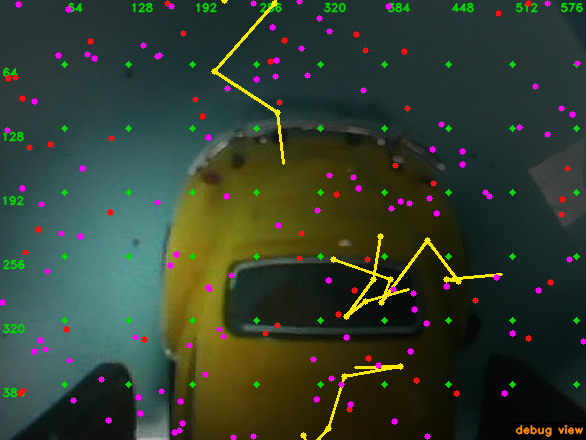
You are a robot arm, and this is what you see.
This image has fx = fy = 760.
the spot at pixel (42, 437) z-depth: 0.09 m
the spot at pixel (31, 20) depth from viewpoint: 0.12 m
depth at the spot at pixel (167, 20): 0.12 m
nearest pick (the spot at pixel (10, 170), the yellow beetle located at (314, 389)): the yellow beetle located at (314, 389)
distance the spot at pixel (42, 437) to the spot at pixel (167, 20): 0.07 m
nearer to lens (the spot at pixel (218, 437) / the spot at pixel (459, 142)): the spot at pixel (218, 437)
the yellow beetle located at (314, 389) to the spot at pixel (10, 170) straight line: 0.06 m
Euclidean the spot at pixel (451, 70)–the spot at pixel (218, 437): 0.07 m
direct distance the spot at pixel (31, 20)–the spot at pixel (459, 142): 0.07 m
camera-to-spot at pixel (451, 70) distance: 0.12 m
